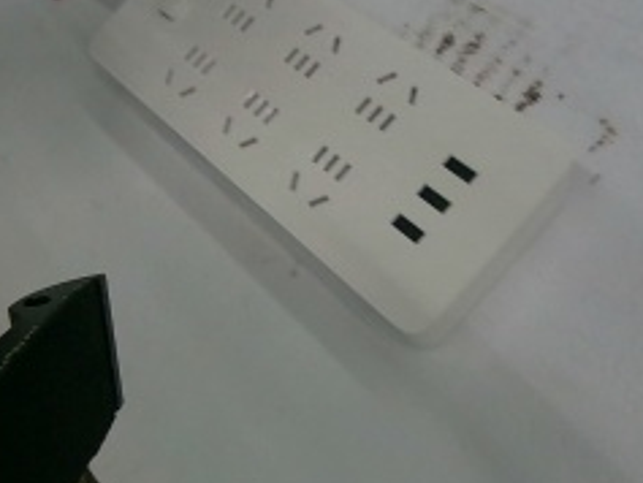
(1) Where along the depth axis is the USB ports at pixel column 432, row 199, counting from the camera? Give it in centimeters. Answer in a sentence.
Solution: The USB ports at pixel column 432, row 199 has a depth from the camera of 20.9 centimeters.
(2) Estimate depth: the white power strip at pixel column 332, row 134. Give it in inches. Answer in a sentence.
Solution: The white power strip at pixel column 332, row 134 appears at a camera distance of 9.0 inches.
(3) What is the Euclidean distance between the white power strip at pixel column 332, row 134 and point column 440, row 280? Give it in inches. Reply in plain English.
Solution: Straight-line distance, the white power strip at pixel column 332, row 134 to point column 440, row 280: 2.8 inches.
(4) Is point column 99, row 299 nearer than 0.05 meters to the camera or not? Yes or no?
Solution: no
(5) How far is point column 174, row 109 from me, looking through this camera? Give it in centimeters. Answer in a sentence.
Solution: Seen from the camera, point column 174, row 109 lies at a depth of 25.7 centimeters.
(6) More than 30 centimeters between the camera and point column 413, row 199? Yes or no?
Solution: no
